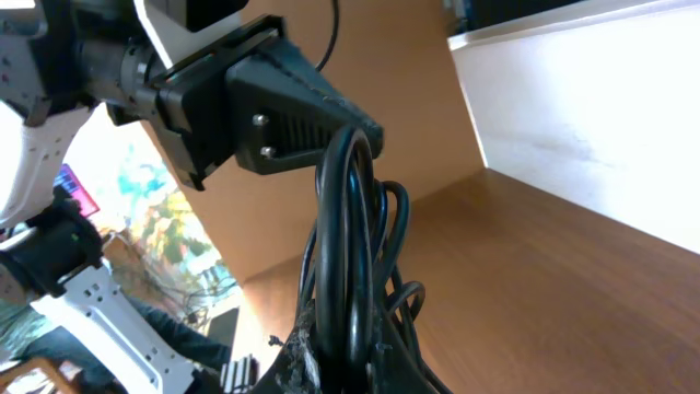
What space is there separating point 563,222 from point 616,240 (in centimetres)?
10.6

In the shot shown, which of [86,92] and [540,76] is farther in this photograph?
[540,76]

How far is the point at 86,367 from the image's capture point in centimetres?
135.4

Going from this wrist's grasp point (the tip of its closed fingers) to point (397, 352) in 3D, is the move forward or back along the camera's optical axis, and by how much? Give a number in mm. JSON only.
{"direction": "back", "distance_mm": 28}

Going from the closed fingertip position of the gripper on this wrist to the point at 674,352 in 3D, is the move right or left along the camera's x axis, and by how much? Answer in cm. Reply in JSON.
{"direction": "right", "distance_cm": 39.8}

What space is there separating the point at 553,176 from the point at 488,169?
28.7 centimetres

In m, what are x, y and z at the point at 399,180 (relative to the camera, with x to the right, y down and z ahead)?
(0.154, -0.045, 1.047)

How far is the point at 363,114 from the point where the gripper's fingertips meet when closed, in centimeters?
11.0

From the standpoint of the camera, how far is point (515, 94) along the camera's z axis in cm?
79.1

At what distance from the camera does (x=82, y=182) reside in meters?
2.340

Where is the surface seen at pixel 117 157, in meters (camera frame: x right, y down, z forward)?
(-1.531, -0.255, 2.349)

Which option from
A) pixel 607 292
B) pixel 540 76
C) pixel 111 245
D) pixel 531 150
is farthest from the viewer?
pixel 111 245

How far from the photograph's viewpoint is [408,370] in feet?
0.201

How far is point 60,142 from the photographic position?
0.293m

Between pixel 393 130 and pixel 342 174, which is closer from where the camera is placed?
pixel 342 174

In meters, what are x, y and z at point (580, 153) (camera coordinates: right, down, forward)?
(0.451, -0.080, 0.682)

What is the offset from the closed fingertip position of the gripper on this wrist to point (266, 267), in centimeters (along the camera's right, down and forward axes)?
(-23.8, 17.8, 95.1)

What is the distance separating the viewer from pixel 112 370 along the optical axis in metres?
0.415

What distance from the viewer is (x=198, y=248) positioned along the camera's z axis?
2.633 m

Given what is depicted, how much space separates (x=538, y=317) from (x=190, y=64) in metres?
0.584

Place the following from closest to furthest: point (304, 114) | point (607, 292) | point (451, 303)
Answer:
point (304, 114), point (607, 292), point (451, 303)

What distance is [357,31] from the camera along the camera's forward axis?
909 mm

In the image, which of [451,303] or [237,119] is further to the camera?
[451,303]

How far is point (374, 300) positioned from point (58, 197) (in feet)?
1.516

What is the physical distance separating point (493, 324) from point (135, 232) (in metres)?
2.601

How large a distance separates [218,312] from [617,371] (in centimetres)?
275.6

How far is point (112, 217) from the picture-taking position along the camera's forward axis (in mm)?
2424
